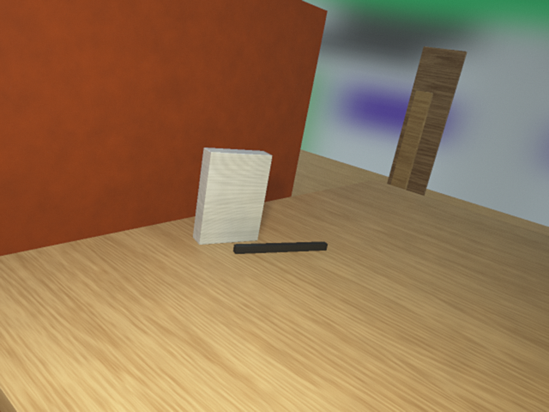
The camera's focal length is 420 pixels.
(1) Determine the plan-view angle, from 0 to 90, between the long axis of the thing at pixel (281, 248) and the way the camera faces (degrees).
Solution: 61°
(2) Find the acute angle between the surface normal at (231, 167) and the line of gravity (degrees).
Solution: 90°
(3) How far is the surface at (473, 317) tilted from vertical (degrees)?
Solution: 90°
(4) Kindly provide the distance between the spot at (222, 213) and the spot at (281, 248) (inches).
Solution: 4.6 in
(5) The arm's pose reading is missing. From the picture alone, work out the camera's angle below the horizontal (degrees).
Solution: 18°
